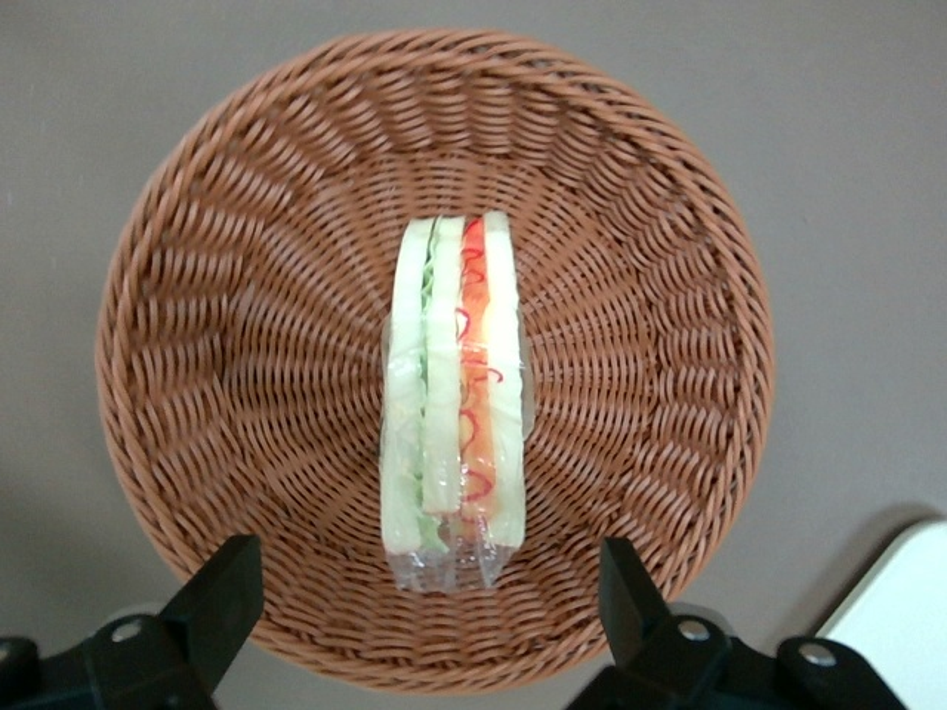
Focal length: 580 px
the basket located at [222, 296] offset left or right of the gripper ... Left 11 cm
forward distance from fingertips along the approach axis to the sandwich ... 4 cm
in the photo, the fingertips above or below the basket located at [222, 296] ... Below
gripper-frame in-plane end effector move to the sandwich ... Right 0 cm; up 3 cm
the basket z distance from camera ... 28 cm
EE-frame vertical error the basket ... Up 6 cm
